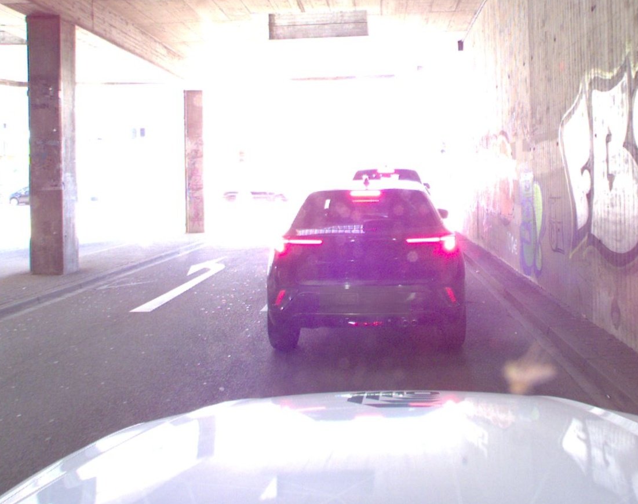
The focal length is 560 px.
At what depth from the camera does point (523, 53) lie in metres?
7.41

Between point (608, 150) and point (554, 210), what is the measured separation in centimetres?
176

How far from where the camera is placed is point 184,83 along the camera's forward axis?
586 inches

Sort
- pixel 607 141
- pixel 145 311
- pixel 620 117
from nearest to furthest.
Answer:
pixel 620 117 < pixel 607 141 < pixel 145 311

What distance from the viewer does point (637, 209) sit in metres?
4.26

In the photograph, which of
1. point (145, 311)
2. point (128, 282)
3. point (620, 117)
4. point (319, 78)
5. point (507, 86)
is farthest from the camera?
point (319, 78)

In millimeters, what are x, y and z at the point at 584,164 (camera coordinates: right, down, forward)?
(2665, -854, 5269)

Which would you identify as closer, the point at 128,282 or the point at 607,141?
the point at 607,141

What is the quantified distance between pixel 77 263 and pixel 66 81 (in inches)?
114

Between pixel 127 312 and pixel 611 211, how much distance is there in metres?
5.47

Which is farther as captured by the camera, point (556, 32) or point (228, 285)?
point (228, 285)

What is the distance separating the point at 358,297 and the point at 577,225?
106 inches

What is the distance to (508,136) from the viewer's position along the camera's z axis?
28.4ft

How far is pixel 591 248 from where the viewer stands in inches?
211

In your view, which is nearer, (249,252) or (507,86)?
(507,86)

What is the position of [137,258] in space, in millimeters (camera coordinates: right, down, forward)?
(-3362, 53, 11287)

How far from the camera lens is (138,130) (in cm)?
4972

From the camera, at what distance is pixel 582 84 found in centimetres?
516

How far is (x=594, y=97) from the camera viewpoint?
16.3ft

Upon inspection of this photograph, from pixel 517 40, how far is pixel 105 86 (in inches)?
576

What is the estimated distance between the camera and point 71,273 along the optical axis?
9591mm

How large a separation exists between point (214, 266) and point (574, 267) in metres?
6.55

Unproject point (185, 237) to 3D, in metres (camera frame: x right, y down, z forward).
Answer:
(-3.33, -0.43, 15.03)
